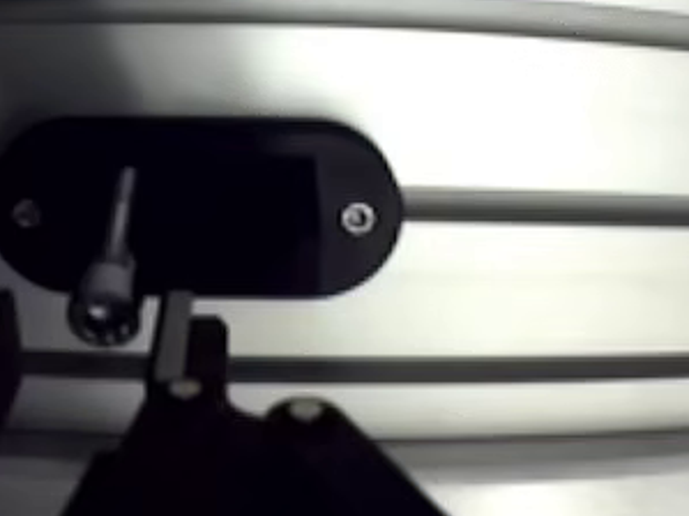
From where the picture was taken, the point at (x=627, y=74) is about 0.218 m away.
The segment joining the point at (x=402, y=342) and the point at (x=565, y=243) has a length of 0.052 m.
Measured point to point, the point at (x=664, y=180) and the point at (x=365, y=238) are 0.086 m apart.
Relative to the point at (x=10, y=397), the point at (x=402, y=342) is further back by 0.078 m.
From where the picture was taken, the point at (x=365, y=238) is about 0.216 m away.
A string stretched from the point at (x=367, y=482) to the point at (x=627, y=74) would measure 0.146 m.
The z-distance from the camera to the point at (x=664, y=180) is 0.231 m.
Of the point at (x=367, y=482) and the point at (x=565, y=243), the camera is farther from the point at (x=565, y=243).
